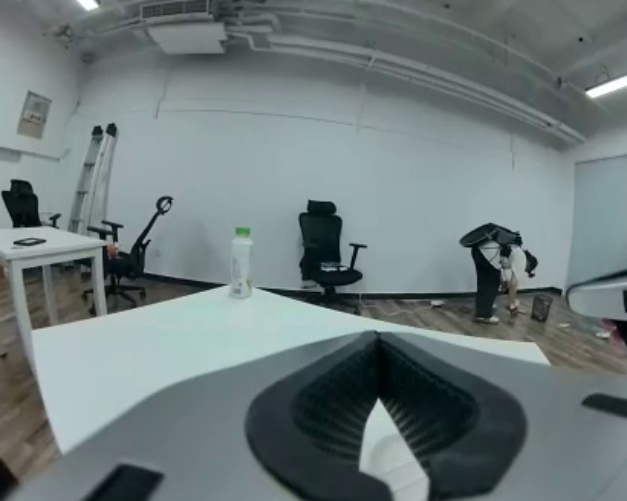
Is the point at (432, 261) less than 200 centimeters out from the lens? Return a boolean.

False

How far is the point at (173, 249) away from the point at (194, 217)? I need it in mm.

The real-world distance between the point at (173, 249) and the point at (194, 217) is approximately 479 millimeters.

